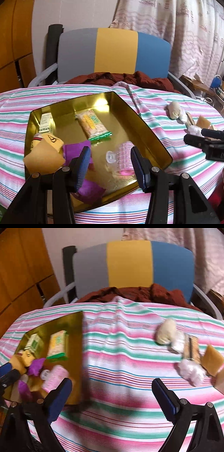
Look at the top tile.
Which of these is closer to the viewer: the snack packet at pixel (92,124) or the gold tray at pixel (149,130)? The gold tray.
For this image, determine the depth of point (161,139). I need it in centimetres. 27.7 cm.
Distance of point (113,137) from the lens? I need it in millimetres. 270 mm.
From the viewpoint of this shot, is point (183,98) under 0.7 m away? Yes.
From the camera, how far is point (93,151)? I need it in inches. 9.2 in.
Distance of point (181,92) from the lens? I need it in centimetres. 80.9 cm.
